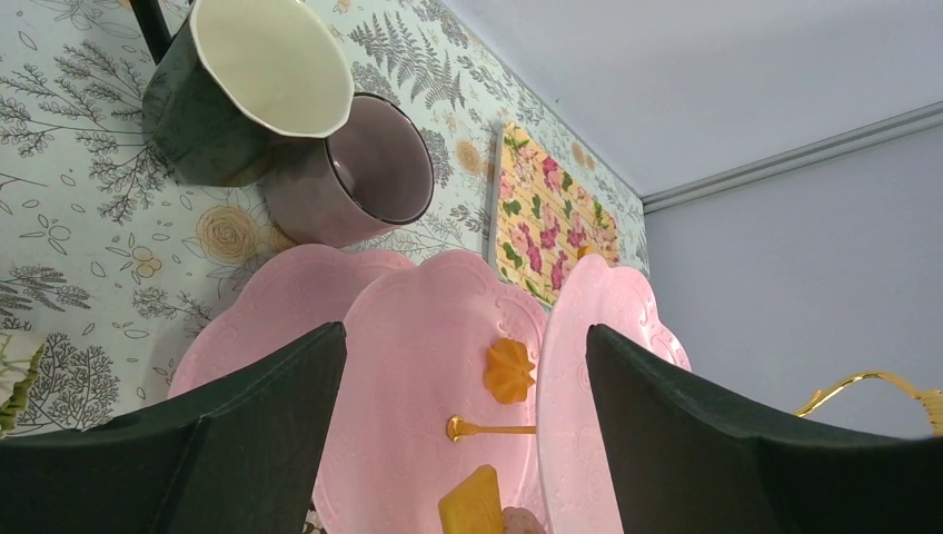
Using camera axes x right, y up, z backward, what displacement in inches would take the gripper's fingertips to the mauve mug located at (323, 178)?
[-3.4, 2.9, -5.3]
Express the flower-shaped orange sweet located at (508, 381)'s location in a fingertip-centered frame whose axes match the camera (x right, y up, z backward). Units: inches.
[1.0, -2.0, -6.0]
